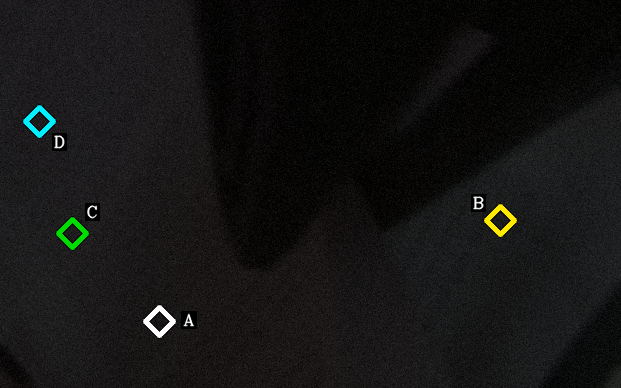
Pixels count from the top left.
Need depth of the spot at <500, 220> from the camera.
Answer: About 9.6 centimetres
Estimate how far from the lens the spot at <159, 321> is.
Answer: About 16.1 centimetres
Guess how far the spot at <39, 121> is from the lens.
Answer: About 19.8 centimetres
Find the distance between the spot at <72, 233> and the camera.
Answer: About 18.8 centimetres
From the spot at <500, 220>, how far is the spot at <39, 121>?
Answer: About 20.6 centimetres
